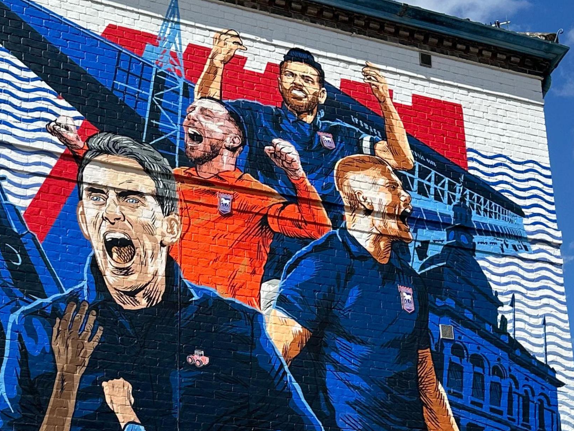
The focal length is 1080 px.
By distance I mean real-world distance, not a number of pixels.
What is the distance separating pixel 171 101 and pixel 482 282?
16.0 ft

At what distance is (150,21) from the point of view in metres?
13.6

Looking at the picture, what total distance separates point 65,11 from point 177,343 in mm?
4229

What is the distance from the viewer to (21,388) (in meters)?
11.1

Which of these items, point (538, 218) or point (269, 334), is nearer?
point (269, 334)

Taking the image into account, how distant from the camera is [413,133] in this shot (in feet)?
49.2

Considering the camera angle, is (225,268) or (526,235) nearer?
(225,268)

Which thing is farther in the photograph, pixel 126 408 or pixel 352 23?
pixel 352 23

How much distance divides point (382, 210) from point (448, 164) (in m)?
1.41

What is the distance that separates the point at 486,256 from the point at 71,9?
639cm

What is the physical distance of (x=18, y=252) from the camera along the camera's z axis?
458 inches

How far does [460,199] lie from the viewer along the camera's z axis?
1503cm

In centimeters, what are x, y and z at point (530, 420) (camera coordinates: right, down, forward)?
(318, 269, 1437)

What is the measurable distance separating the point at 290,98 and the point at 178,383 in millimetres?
4242

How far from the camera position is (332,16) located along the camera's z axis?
14897 millimetres

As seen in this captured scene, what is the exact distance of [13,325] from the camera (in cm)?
1135

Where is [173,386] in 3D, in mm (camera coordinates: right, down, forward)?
(-1265, 1920, 11989)

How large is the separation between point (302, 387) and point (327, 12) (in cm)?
518

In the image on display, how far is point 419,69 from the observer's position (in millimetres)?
15478

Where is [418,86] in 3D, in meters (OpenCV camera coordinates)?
(1.80, -1.77, 15.36)

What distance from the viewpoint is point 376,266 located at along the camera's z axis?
45.8 feet
